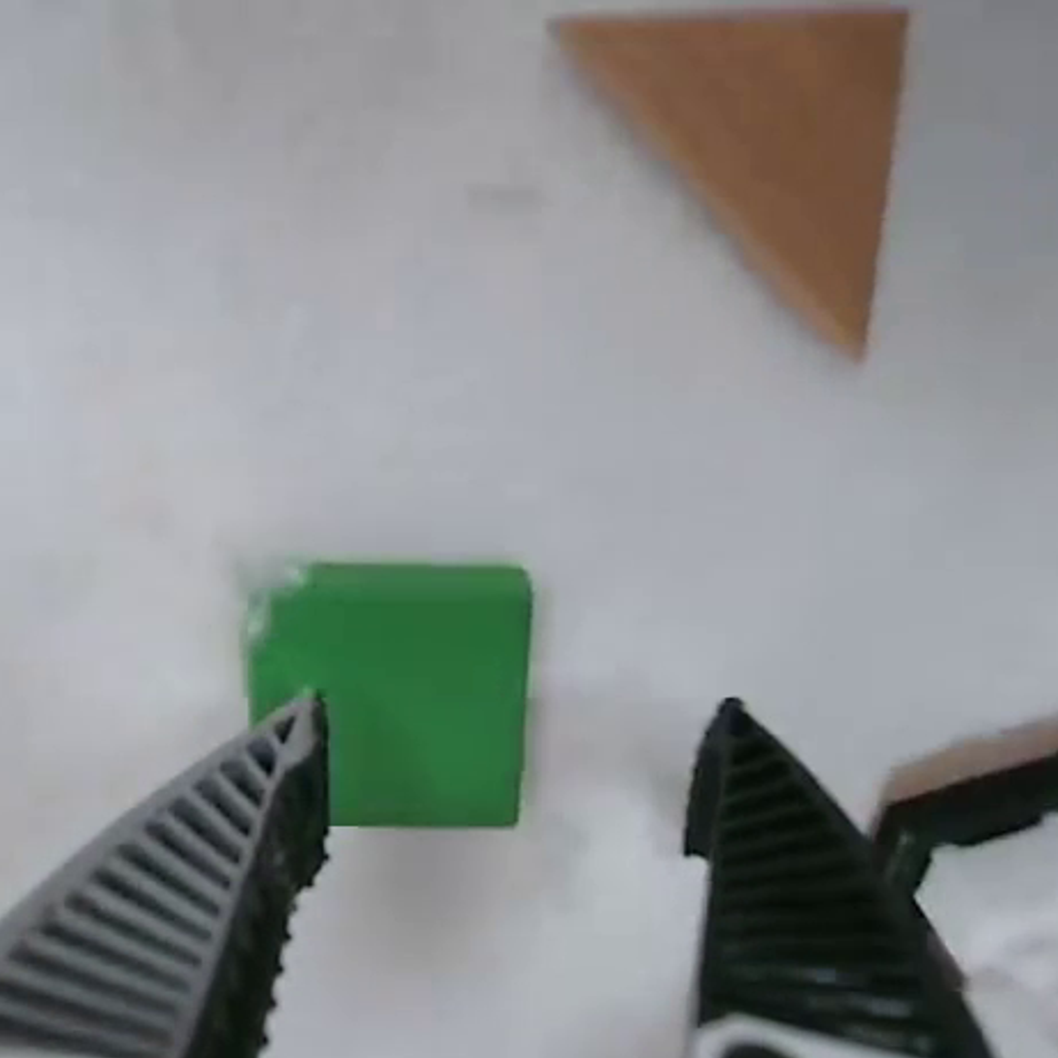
Q: Would the green square at x=395, y=689 make it through a 8cm-wide passage? Answer yes or no.
A: Yes.
Q: Need depth of the green square at x=395, y=689 from the camera. (in cm)
A: 13.5cm.
